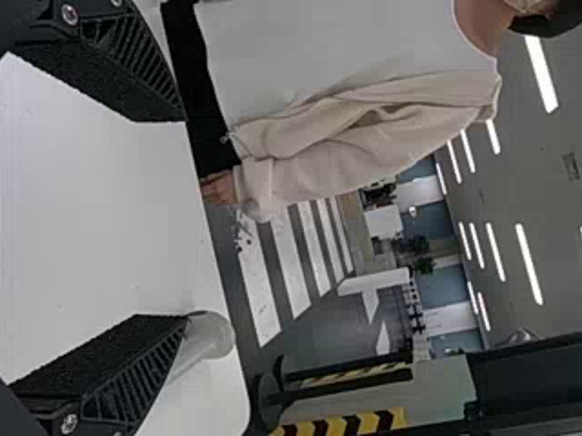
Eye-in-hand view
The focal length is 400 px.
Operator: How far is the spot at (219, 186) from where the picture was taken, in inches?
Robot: 33.6 inches
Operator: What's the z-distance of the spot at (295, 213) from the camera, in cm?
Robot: 405.7 centimetres
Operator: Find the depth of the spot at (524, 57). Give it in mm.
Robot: 3978 millimetres
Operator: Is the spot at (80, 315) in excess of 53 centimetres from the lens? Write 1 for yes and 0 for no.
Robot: 0
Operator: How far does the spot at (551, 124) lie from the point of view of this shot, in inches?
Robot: 146.9 inches
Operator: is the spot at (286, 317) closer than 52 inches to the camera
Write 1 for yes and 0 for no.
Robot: 0
